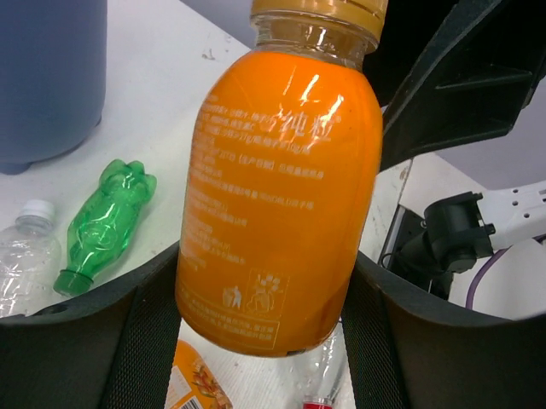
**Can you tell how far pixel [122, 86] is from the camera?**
50.9 centimeters

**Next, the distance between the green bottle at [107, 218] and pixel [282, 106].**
32.2 centimeters

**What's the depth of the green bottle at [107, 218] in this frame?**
34.9 centimeters

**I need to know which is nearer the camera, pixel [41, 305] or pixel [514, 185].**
Pixel [41, 305]

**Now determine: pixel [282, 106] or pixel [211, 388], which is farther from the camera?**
Pixel [211, 388]

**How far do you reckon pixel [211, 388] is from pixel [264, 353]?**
23.2 centimeters

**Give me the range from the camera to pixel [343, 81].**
8.9 centimeters

